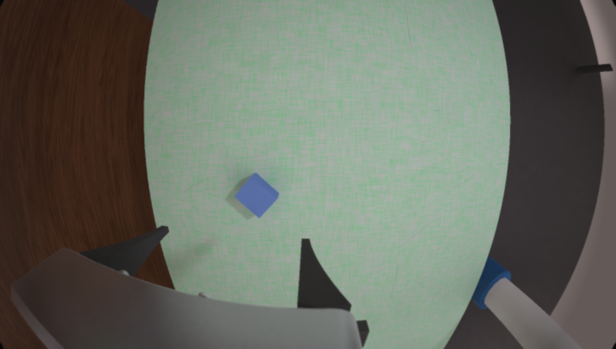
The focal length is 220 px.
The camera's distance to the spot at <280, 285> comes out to 0.255 meters.
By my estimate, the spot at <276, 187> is 0.230 meters from the camera.
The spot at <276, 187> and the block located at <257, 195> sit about 0.027 meters from each other.
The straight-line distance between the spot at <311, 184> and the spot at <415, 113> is 0.142 meters.
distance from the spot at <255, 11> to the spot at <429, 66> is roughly 0.211 meters
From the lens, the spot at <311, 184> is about 0.231 meters away.
